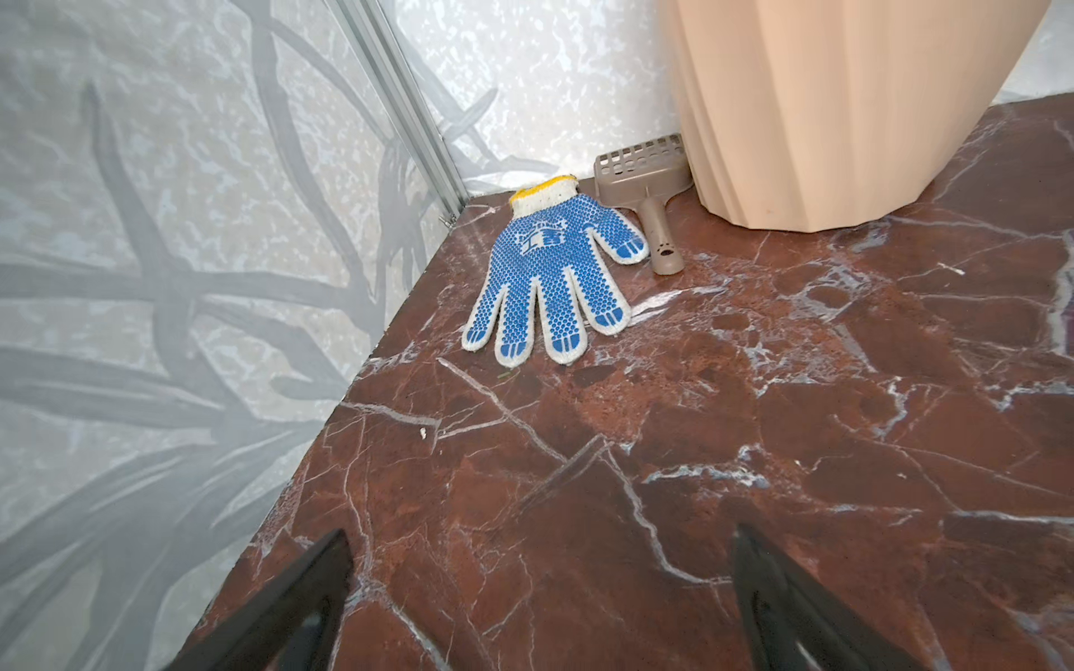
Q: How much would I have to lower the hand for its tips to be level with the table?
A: Roughly 98 mm.
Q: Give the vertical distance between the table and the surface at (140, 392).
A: Roughly 84 mm.
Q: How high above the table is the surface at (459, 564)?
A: Roughly 0 mm.
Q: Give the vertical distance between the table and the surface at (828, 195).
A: Roughly 33 mm.
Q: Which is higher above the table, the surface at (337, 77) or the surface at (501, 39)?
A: The surface at (337, 77).
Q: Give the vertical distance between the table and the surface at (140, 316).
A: Roughly 115 mm.
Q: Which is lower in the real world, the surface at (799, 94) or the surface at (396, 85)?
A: The surface at (799, 94).
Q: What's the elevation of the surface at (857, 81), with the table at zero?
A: Roughly 96 mm.
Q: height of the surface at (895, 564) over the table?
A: Roughly 0 mm.
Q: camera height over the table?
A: Roughly 195 mm.
